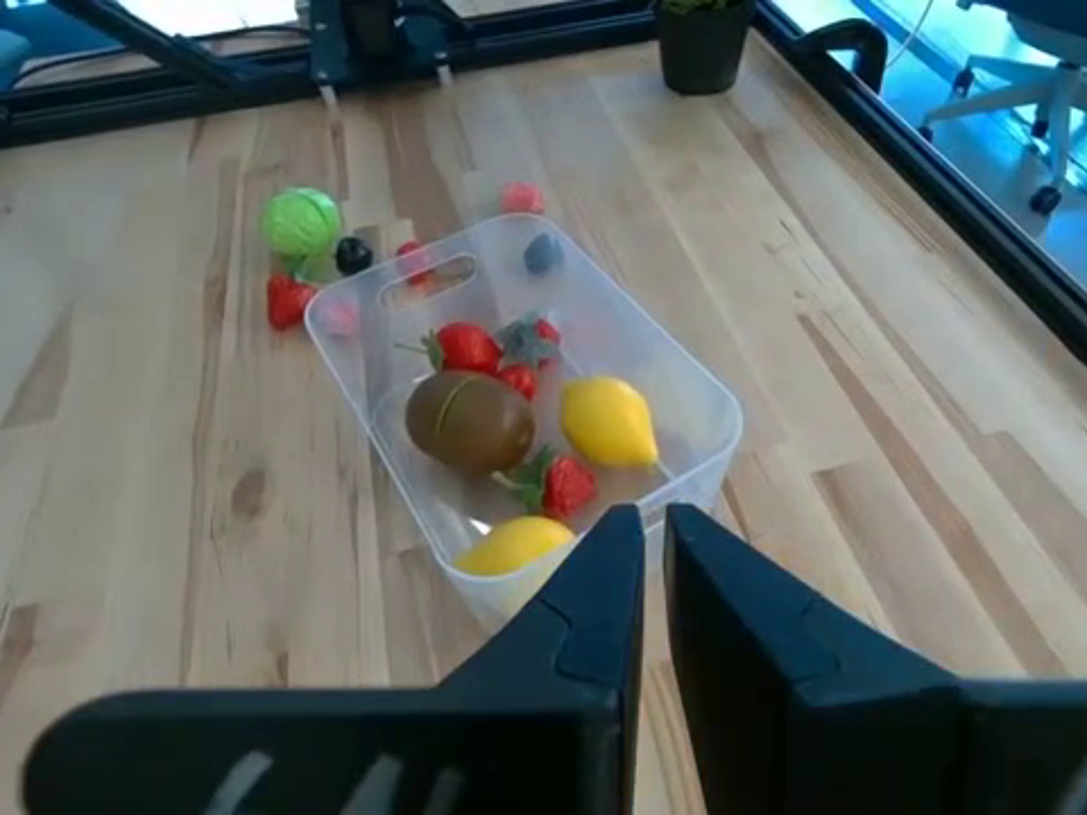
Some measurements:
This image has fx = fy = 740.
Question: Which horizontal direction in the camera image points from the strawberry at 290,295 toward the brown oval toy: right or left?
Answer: right

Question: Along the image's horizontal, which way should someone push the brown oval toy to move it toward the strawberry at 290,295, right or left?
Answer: left

